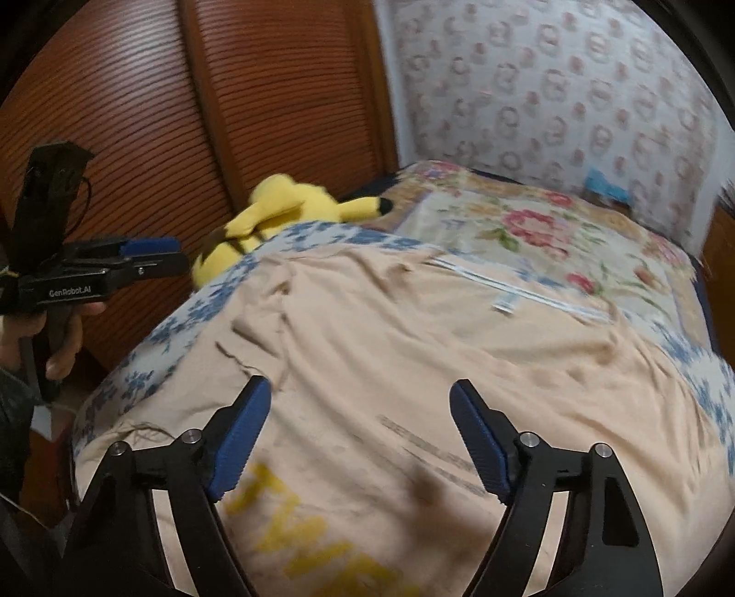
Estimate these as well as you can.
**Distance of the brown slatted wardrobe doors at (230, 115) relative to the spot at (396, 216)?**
620mm

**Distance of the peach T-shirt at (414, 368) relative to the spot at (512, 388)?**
72mm

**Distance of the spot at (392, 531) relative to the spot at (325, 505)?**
41mm

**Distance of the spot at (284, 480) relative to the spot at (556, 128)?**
1992mm

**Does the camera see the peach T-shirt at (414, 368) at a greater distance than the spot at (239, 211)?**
No

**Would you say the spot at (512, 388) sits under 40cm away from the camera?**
Yes

